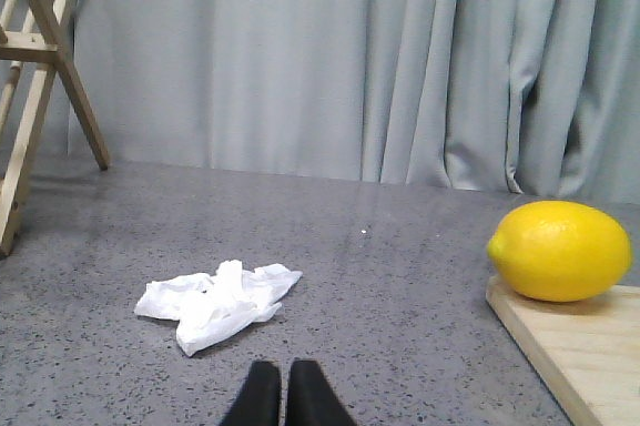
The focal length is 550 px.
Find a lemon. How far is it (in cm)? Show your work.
Location: (557, 250)
Edges: (559, 201), (559, 301)
Size in the image = 301 - 201 = 100 px
Real size ≈ 6.2 cm
Depth = focal length × real size / size in the image = 550 × 6.2 / 100 = 34.1 cm
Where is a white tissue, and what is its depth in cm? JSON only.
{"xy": [212, 307], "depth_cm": 31.3}
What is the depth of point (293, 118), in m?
0.69
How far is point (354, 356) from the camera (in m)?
0.31
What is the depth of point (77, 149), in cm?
70.3
